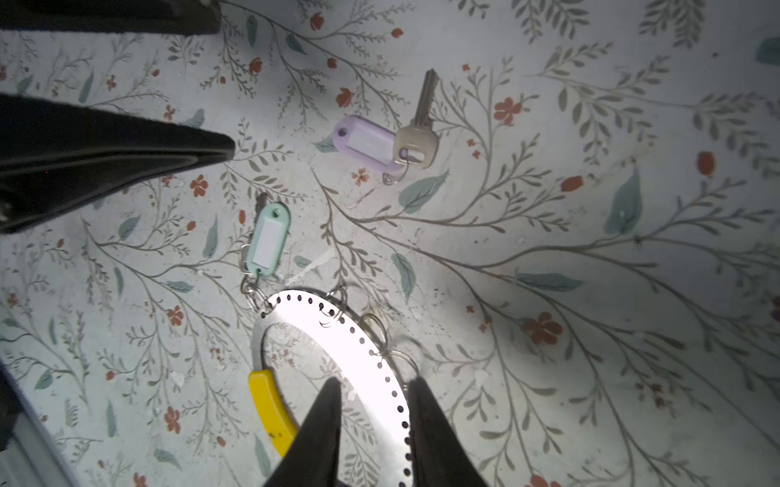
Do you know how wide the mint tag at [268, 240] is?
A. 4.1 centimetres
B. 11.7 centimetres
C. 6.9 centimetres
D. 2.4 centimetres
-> D
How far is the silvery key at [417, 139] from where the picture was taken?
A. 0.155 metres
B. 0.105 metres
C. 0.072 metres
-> A
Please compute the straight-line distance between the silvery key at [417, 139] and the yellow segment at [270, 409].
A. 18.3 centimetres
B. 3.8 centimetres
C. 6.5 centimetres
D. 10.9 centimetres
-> A
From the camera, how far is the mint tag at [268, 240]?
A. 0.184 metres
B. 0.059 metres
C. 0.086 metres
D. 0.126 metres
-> A
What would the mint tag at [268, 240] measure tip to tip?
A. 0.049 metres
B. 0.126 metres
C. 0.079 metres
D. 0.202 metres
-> A
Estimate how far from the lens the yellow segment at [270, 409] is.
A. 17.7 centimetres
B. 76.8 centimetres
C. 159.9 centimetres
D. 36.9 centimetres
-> A
